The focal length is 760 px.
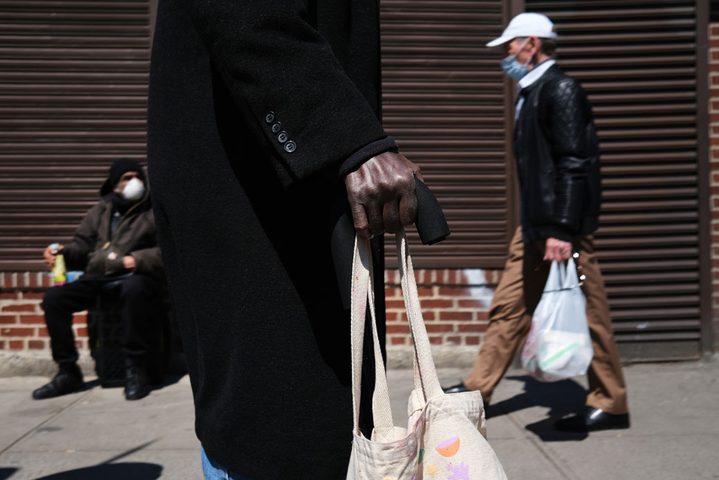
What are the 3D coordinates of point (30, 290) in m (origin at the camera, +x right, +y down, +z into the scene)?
(-2.28, 0.35, 5.26)

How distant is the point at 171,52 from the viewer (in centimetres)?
159

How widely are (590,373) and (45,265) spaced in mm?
3653

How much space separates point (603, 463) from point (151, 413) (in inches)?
101

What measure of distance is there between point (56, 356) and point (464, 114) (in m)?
3.20

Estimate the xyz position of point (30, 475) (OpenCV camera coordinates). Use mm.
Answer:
(-1537, 1098, 3533)

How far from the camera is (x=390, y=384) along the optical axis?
4992 mm

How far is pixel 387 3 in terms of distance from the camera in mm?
5195

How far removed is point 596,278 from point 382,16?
8.02 ft

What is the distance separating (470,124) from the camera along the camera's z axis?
17.4 feet

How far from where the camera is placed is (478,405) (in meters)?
1.46

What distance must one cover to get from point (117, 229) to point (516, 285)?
2.72 meters

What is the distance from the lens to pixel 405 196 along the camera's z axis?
1355 millimetres

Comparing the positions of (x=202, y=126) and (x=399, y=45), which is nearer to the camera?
(x=202, y=126)

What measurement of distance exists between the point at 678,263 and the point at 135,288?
3.70 meters

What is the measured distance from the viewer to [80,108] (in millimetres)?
5266

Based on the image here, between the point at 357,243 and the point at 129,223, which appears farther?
the point at 129,223

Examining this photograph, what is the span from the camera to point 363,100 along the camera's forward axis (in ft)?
4.53

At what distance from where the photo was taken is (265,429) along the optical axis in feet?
4.99

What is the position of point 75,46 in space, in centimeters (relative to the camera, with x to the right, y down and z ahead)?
(-196, -134, 524)

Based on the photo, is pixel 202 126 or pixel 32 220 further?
pixel 32 220
